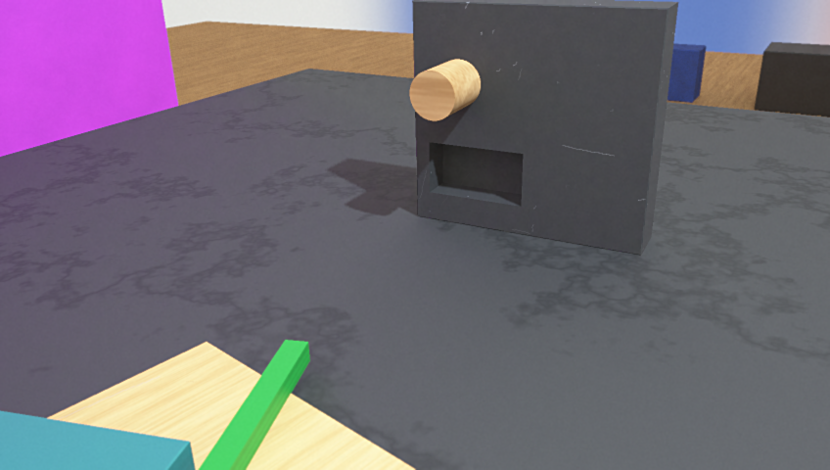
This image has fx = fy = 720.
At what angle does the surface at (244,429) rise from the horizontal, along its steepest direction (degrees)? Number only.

0

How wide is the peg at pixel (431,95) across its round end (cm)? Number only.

2.2

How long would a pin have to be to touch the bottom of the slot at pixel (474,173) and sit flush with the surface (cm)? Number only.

1.6

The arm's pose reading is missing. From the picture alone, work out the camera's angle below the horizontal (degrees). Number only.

24

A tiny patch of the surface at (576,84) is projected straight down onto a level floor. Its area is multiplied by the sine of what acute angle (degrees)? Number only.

0

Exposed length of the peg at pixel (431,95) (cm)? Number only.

2.9

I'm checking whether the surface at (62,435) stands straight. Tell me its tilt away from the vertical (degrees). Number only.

90

